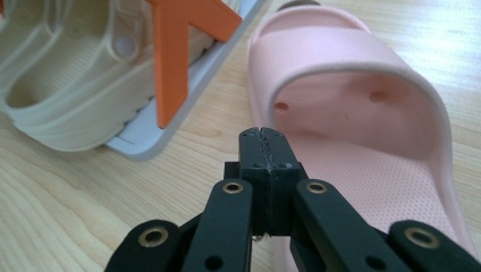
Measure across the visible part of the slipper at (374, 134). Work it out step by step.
True span ≈ 18.3 cm
Endpoints: (257, 28), (462, 214)
Apparent span = √((462 − 257)² + (214 − 28)²) = 277 px
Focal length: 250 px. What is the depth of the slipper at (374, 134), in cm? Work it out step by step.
Depth = focal length × true span ÷ apparent span = 250 × 18.3 ÷ 277 = 16.5 cm
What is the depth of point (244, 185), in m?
0.07
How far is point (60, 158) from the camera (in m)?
0.23
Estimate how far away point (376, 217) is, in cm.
13.3
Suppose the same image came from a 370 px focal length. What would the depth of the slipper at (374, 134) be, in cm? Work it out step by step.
Depth = focal length × true span ÷ apparent span = 370 × 18.3 ÷ 277 = 24.4 cm
